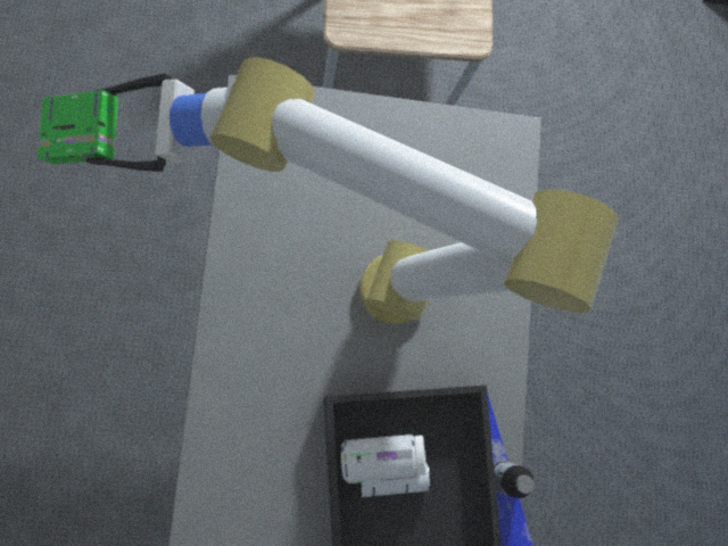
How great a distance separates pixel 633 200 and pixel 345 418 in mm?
1451

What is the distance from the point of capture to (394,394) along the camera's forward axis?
4.708 ft

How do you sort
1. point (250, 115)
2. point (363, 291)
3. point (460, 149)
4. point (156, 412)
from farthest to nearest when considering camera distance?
point (156, 412), point (460, 149), point (363, 291), point (250, 115)

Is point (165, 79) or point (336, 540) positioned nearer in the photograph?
point (165, 79)

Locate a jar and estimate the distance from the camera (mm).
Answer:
(382, 458), 1368 mm

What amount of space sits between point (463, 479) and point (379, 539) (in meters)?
0.194

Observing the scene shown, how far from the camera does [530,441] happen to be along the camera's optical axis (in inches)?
92.43

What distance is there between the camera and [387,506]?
1473 millimetres

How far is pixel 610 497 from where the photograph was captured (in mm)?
2349

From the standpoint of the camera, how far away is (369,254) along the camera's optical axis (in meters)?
1.547

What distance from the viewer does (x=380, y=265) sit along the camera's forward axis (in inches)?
55.51

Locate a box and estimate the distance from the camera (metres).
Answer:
(77,127), 1.152 metres

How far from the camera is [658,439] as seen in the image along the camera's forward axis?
2.393 meters

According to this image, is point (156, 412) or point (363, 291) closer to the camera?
point (363, 291)

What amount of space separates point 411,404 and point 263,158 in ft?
2.153

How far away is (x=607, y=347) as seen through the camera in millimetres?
2420

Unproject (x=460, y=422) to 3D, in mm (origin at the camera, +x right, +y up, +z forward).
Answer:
(186, -289, 1513)

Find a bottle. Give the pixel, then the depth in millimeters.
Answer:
(513, 479), 1395 millimeters

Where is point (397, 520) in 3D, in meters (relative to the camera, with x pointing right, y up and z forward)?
(0.063, -0.464, 1.471)

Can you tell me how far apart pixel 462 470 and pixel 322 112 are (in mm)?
799
